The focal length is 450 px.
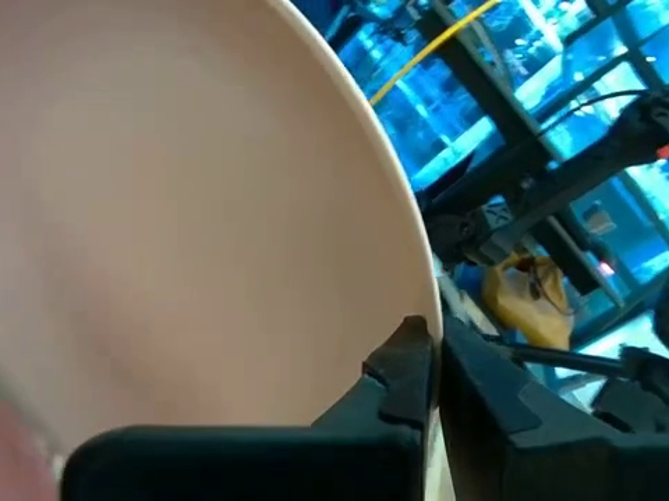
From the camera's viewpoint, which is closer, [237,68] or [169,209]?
[237,68]

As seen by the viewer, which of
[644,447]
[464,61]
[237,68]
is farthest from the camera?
[464,61]

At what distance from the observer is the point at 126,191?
0.477 ft

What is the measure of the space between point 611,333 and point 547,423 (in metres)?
1.546

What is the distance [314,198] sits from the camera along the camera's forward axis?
12.0cm

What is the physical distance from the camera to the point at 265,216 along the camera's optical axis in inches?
5.14

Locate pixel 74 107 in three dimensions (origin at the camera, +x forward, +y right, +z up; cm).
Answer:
(13.8, -7.4, 4.1)

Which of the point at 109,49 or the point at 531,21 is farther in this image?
the point at 531,21

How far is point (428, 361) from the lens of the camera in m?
0.077

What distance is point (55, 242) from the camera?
0.157m

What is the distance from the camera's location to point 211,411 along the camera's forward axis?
0.153 m

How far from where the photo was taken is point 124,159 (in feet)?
0.463

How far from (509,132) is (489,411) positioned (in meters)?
0.990

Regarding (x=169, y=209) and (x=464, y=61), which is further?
(x=464, y=61)

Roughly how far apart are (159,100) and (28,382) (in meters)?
0.109

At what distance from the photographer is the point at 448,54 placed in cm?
91.6

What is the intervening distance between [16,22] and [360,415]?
13.8 cm

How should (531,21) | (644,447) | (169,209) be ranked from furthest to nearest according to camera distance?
1. (531,21)
2. (169,209)
3. (644,447)

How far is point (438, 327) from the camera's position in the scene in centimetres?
9.3

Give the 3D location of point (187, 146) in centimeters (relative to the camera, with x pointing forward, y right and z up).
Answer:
(13.2, -4.1, 2.9)

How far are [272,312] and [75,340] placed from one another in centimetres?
7.5

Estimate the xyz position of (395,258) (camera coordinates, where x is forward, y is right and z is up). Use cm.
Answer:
(10.9, 1.5, -0.2)
